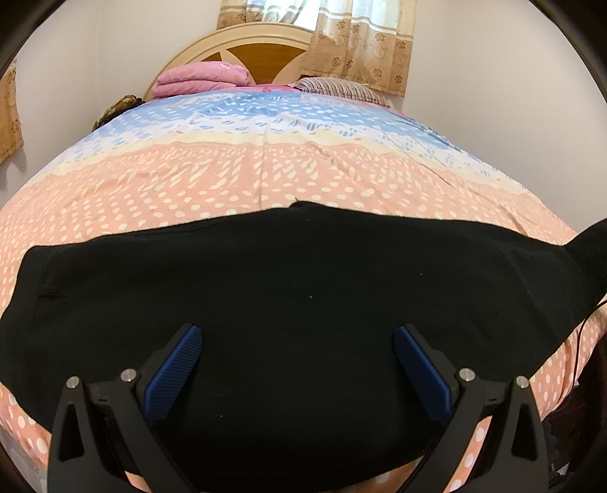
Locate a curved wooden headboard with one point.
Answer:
(242, 45)

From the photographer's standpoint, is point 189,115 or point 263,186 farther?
point 189,115

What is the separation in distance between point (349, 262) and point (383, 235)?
43 mm

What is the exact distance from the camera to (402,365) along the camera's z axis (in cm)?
10.1

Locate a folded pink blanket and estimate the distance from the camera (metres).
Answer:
(201, 78), 0.968 metres

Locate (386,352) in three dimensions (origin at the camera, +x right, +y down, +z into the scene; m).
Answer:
(0.047, 0.048, 0.110)

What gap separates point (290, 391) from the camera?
3.81 inches

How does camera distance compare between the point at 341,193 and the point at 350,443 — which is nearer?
the point at 350,443

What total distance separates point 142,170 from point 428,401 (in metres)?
0.355

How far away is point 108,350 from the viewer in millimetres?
94

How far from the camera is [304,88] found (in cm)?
115.4

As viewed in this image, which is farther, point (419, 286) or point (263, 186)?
point (263, 186)

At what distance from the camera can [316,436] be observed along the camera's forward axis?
0.082m

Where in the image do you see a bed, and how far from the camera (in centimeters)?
[266, 178], 24.4 centimeters

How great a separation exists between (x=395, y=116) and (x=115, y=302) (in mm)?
1227

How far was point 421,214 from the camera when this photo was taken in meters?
0.211

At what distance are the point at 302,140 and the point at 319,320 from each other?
0.335 metres

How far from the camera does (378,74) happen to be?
1364 millimetres

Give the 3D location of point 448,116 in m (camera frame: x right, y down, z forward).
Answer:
(1.398, -1.342, 1.497)

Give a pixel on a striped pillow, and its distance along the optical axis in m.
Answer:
(337, 87), 1.213 m

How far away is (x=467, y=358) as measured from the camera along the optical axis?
109mm
